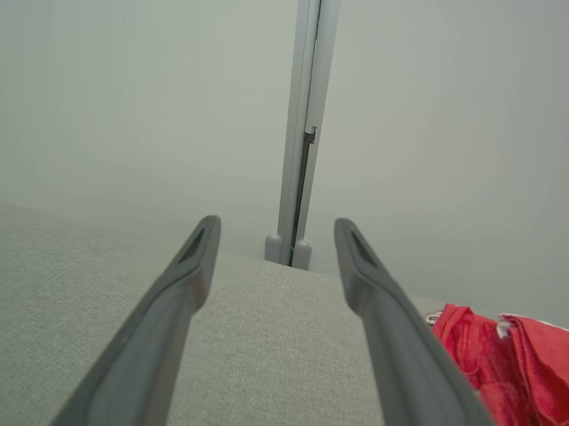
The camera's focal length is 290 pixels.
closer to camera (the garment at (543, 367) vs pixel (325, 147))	the garment at (543, 367)
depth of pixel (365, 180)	58.8 cm
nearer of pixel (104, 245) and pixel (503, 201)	pixel (104, 245)
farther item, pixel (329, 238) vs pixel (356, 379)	pixel (329, 238)
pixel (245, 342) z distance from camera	27.2 cm
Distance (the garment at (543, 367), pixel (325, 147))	46.3 cm
